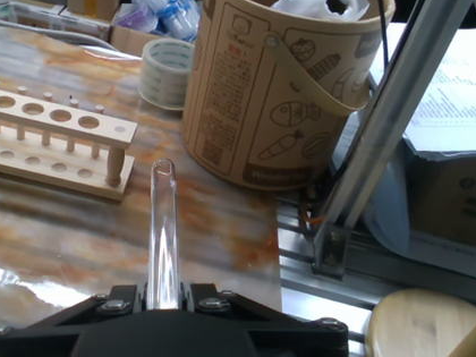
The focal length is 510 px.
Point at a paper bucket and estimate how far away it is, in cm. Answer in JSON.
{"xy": [279, 88], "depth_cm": 51.9}
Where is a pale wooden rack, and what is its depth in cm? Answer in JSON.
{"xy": [48, 159], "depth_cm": 56.9}
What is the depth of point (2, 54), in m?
0.746
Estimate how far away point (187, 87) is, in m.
0.693
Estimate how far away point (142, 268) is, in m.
0.490
